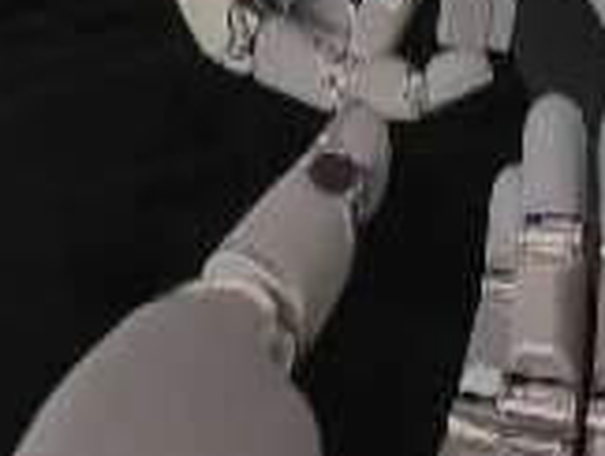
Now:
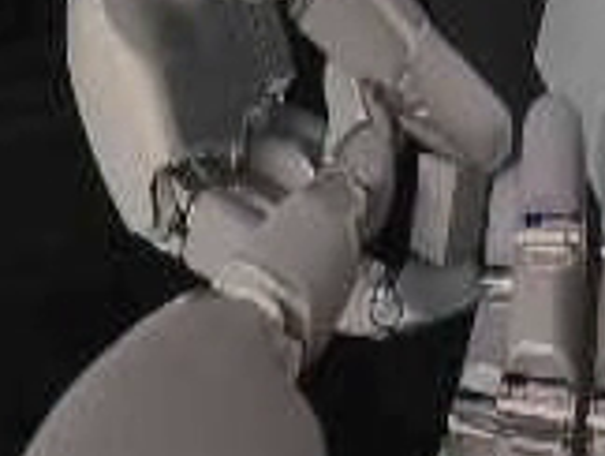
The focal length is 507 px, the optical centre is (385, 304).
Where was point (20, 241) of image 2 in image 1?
[52, 197]
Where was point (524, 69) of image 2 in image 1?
out of view
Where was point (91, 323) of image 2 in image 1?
[126, 273]
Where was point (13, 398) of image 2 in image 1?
[49, 351]
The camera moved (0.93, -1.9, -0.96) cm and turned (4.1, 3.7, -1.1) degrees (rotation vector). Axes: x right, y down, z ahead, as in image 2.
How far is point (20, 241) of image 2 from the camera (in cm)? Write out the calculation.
Match in image 1: (52, 197)
Lens distortion: too large to triangulate
Depth by eye ≈ 76.6 cm
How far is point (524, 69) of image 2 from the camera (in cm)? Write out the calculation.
Match in image 1: out of view, so can't triangulate
Depth by eye ≈ 38.9 cm
